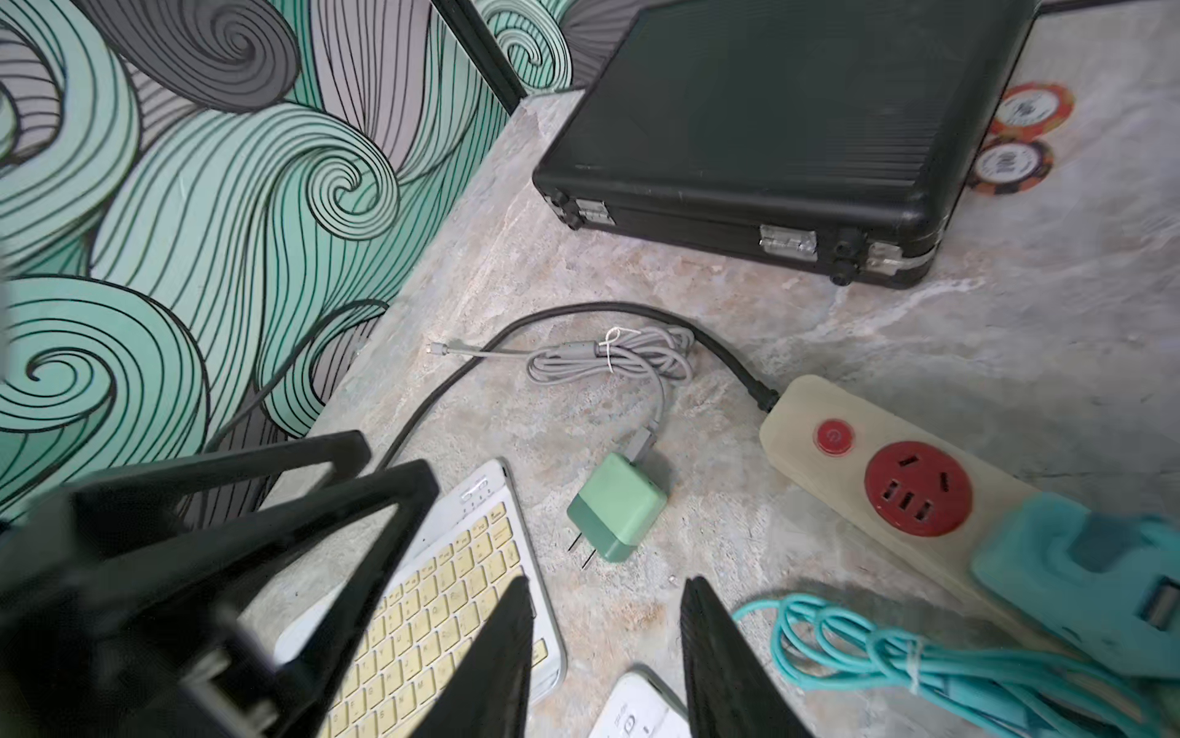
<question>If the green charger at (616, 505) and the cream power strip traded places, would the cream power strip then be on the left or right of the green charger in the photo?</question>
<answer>left</answer>
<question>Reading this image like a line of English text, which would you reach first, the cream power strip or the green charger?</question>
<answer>the green charger</answer>
